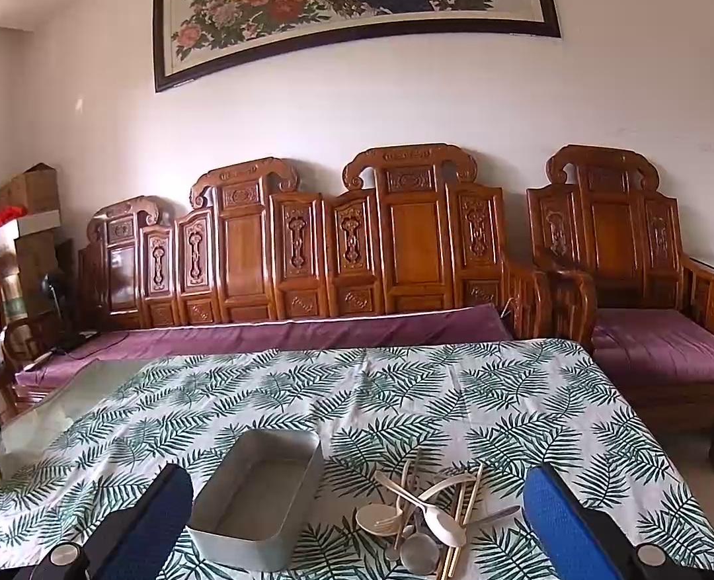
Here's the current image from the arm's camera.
(1) Which one's nearer, the carved wooden sofa at <334, 253> or the tin at <258, 504>?
Solution: The tin is closer to the camera.
(2) More than 100 centimeters between the camera and the spot at <447, 399>?
Solution: No.
(3) What is the depth value of the spot at <503, 51>, in centimetres?
Solution: About 140 centimeters from the camera.
(4) what is distance between the spot at <115, 215> and the tin at <258, 504>
[centimetres]
Solution: Around 187 centimeters.
(5) Can you estimate how far the carved wooden sofa at <334, 253> is from the spot at <503, 51>, in centimetres?
Solution: They're about 111 centimeters apart.
(6) Need depth of the spot at <115, 215> from the camera. [centimetres]
Solution: 181 centimeters, roughly.
(7) Estimate the true distance between the spot at <447, 399> and the spot at <110, 82>. [centimetres]
Solution: It comes to 224 centimeters.
